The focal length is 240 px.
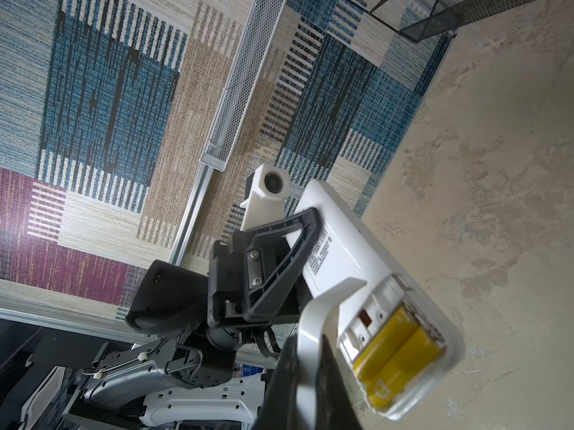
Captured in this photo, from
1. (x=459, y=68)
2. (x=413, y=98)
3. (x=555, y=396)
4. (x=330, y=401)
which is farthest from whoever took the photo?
(x=413, y=98)

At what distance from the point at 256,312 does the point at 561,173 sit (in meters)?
0.340

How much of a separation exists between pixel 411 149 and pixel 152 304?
51.3 centimetres

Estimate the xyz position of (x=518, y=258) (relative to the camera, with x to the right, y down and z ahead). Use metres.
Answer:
(0.261, 0.045, 0.252)

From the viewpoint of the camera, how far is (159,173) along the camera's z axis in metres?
0.600

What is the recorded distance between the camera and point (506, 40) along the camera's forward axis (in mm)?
354

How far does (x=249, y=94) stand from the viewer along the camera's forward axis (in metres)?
0.520

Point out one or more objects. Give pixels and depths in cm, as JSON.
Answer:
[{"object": "white battery cover", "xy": [313, 327], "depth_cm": 8.1}]

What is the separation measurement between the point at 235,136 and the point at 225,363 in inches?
16.29

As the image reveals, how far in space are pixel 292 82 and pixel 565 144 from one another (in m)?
0.479

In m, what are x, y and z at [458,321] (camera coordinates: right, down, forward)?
(0.220, 0.127, 0.294)

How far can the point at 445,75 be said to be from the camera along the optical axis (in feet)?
1.531

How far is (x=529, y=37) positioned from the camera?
31.8cm

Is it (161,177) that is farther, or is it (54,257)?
(54,257)

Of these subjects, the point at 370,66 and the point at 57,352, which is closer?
the point at 370,66

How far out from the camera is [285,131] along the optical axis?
591 millimetres

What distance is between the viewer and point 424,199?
417 mm

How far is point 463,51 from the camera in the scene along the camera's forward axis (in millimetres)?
440
